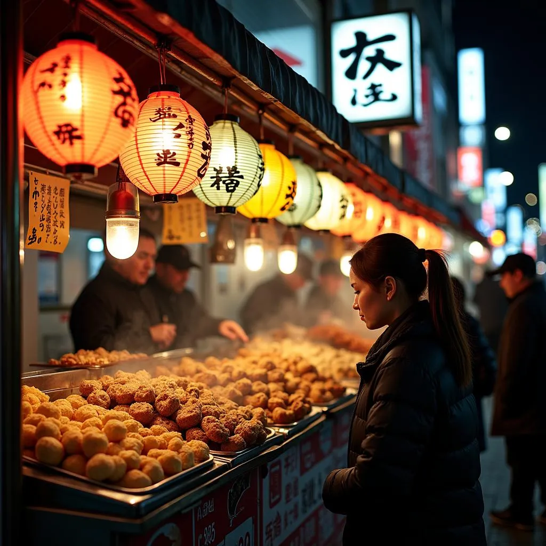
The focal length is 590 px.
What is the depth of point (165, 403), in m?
3.92
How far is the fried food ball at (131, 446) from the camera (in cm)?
331.6
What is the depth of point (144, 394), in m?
3.96
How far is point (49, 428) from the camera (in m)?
3.23
